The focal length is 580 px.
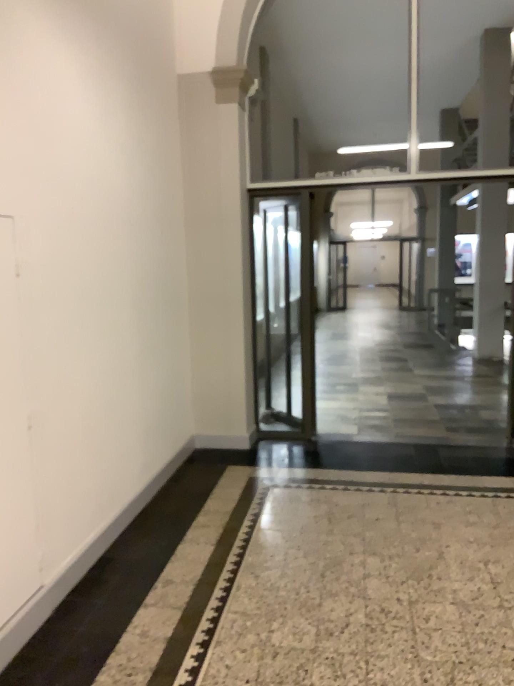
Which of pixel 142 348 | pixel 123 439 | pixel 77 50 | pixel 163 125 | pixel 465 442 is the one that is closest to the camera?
pixel 77 50

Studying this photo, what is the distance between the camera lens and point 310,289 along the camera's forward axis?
488 centimetres

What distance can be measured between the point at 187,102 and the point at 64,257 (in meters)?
2.31

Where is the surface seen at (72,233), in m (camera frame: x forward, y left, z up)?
(2.84, 0.91, 0.51)

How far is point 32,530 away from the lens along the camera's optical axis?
8.20 ft

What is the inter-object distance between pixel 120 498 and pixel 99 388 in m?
0.73

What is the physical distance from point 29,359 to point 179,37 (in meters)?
3.15

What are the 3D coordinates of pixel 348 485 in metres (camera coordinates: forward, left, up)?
(3.94, -0.63, -1.02)

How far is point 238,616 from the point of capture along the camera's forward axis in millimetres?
2508

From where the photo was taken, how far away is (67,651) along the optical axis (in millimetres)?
2322

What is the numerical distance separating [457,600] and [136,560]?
5.21 ft

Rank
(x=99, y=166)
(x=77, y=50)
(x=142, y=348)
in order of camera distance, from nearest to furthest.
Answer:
1. (x=77, y=50)
2. (x=99, y=166)
3. (x=142, y=348)

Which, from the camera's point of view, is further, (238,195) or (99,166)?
(238,195)

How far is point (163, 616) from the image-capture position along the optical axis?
99.1 inches

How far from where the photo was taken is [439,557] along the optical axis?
9.71 ft

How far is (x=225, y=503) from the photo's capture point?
145 inches

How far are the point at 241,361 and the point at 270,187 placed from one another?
4.79 feet

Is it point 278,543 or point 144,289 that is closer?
point 278,543

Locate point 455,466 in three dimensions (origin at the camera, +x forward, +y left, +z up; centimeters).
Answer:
(422, -146, -96)

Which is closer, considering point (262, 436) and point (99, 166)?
point (99, 166)

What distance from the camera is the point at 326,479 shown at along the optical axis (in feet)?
13.2

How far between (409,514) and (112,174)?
267cm

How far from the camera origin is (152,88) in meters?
4.01
